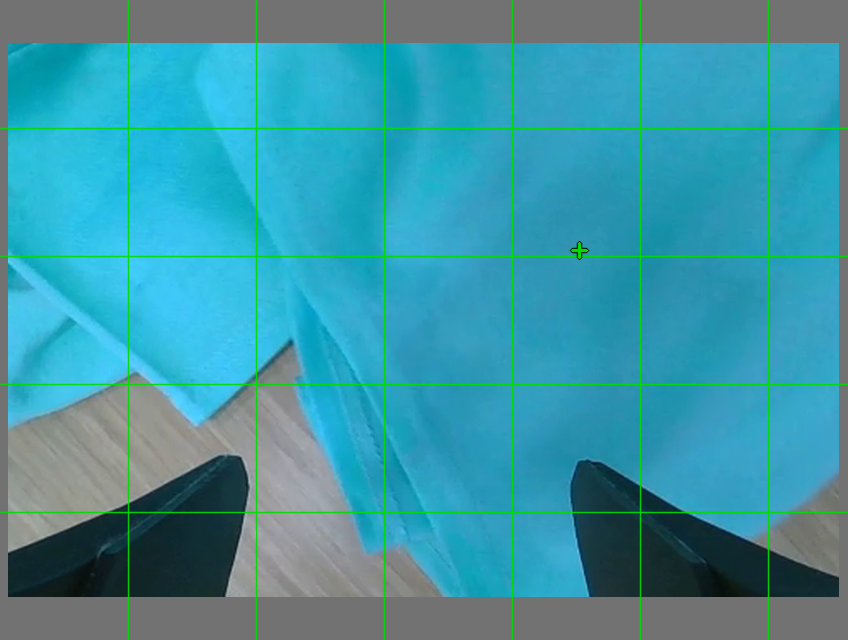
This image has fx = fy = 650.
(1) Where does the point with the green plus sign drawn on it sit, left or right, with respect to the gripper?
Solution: right
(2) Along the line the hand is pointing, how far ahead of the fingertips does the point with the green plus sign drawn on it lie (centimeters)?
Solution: about 7.2 cm
